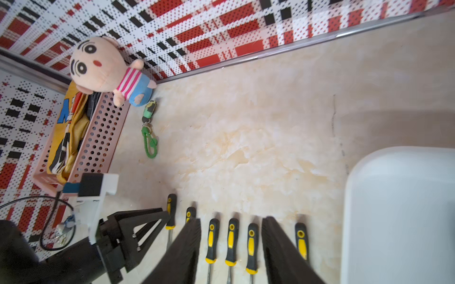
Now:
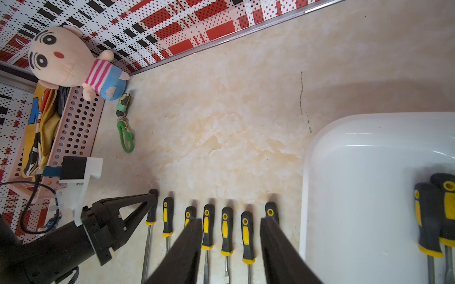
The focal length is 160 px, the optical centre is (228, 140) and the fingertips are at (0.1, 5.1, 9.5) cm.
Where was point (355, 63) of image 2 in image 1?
[391, 91]
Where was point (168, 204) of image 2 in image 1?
[191, 214]
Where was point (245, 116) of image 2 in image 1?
[273, 133]
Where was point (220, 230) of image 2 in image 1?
[246, 247]
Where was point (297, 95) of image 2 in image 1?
[329, 117]
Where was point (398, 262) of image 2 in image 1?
out of view
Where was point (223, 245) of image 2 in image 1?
[248, 262]
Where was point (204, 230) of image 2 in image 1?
[228, 245]
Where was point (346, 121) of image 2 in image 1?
[396, 150]
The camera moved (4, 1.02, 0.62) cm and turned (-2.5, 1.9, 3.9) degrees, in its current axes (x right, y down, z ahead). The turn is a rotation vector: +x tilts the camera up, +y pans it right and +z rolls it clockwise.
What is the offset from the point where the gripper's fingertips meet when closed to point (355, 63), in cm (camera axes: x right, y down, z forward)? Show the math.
Same point in image 1: (391, 91)
Lens distortion: small
Corrected for the turn = (391, 91) rotated by (2.5, -1.9, -3.9) degrees = (379, 74)
Parallax in x = 379 − 355 = 24 px
Pixels from centre = 379 − 228 = 151 px
Depth = (focal length × move right − pixels from centre × move ahead) ÷ parallax = (160 × 4 − 151 × 0.62) ÷ 24 = (640 − 93.62) ÷ 24 = 546.38 ÷ 24 = 22.8 cm
Right of the camera ≈ 18.2 cm
Down from the camera ≈ -10.2 cm
From the fingertips = (right, down, depth) − fingertips = (18.2, -10.2, 22.8) − (0.1, 5.1, 9.5) = (18.1, -15.3, 13.3) cm
If I closed now, would that point be between the fingertips? no
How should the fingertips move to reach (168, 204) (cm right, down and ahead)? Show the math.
Same point in image 1: (191, 214)
Lens distortion: small
Corrected for the turn = (191, 214) rotated by (2.5, -1.9, -3.9) degrees = (191, 209)
Parallax in x = 191 − 168 = 23 px
Pixels from centre = 191 − 228 = -37 px
Depth = (focal length × move right − pixels from centre × move ahead) ÷ parallax = (160 × 4 − (-37) × 0.62) ÷ 23 = (640 − (-22.94)) ÷ 23 = 662.94 ÷ 23 = 28.8 cm
Right of the camera ≈ -10.8 cm
Down from the camera ≈ 10.9 cm
From the fingertips = (right, down, depth) − fingertips = (-10.8, 10.9, 28.8) − (0.1, 5.1, 9.5) = (-10.9, 5.8, 19.3) cm
If I closed now, would that point be between the fingertips? no
